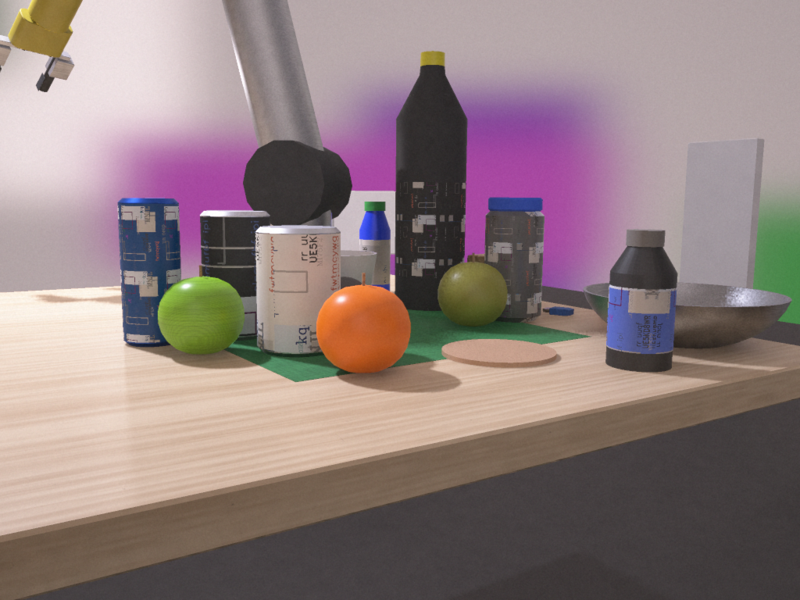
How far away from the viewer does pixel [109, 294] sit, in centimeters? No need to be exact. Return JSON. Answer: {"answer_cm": 101}
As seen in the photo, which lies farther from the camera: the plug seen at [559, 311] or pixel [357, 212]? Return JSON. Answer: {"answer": "pixel [357, 212]"}
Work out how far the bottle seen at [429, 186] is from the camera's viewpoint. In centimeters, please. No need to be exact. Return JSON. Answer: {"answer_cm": 87}
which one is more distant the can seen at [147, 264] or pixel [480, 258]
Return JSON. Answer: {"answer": "pixel [480, 258]"}
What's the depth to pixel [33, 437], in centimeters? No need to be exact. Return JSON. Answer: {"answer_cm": 41}
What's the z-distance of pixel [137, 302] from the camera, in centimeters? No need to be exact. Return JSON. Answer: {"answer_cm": 65}
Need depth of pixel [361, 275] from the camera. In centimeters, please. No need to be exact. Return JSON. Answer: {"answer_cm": 78}
